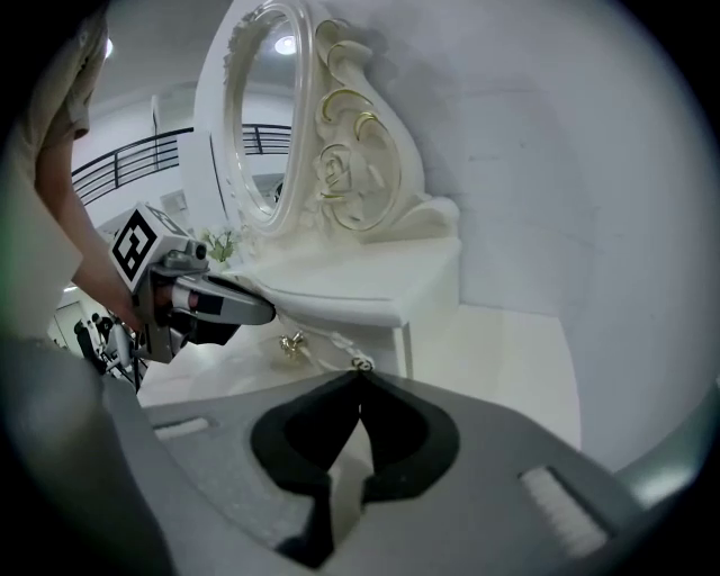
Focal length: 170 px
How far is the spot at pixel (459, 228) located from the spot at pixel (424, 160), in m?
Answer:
Around 0.086 m
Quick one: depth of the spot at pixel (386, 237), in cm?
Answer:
Around 19.4 cm
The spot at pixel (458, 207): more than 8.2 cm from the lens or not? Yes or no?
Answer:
Yes
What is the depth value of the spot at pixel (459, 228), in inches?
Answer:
Around 6.5 in
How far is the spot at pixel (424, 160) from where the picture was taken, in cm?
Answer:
Around 15.7 cm
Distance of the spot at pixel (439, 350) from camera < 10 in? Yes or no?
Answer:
Yes
